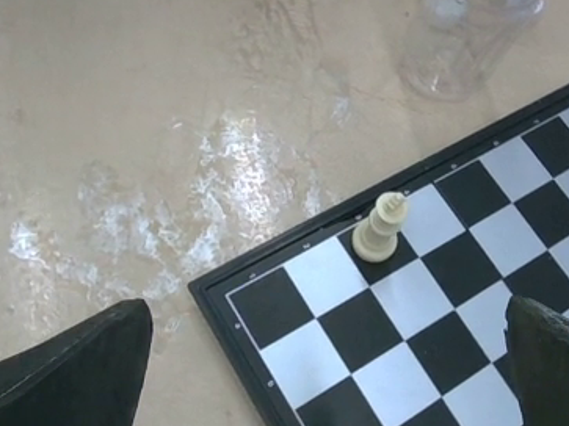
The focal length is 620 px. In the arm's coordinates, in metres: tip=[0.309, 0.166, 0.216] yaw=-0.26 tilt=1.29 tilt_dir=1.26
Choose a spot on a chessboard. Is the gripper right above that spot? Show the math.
Chessboard: at (373, 367)
Spot straight below the gripper: (276, 414)
Offset right in the image: about 0.051 m
Offset up in the image: about 0.025 m
Image right, in the arm's axes = (cos(yaw), sin(yaw)) = (cos(-0.26), sin(-0.26)) = (0.966, -0.257)
Image up, in the arm's axes = (-sin(yaw), cos(yaw)) = (0.257, 0.966)
Move = offset right * image right + offset up * image up = 0.051 * (0.966, -0.257) + 0.025 * (0.257, 0.966) = (0.056, 0.011) m
Goal = tip + move = (0.309, 0.166) + (0.056, 0.011) = (0.365, 0.177) m
Length of the move = sqrt(0.056^2 + 0.011^2) = 0.057 m
Lined up (within 0.02 m)? 0.057 >= 0.02, so no
